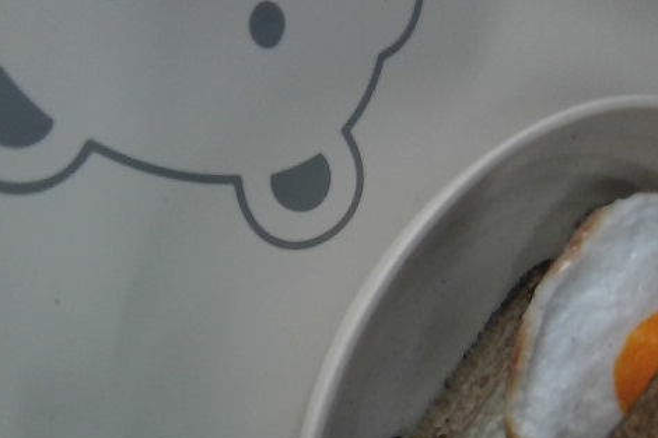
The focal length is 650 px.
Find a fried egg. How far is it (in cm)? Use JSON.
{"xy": [615, 302], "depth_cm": 15.8}
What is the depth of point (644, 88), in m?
0.204
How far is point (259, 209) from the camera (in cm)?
16.3
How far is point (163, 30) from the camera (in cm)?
14.8
